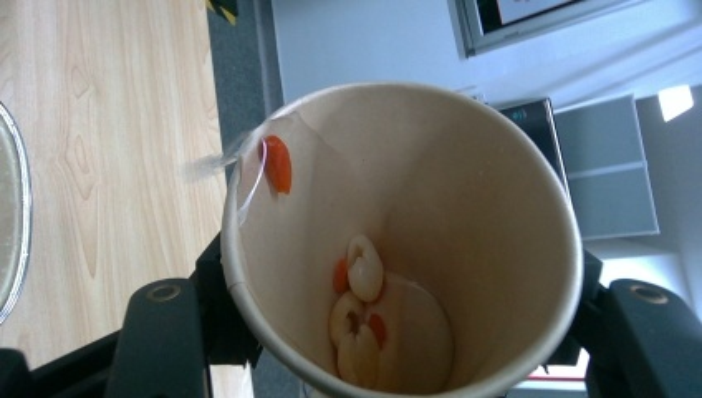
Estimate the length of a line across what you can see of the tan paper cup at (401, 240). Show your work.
Actual size ≈ 7.1 cm
Opposite edges: (222, 240), (578, 240)
Size in pixels = 578 − 222 = 356 px
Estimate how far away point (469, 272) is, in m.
0.12
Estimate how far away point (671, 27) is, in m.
1.16
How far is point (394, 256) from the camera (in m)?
0.15
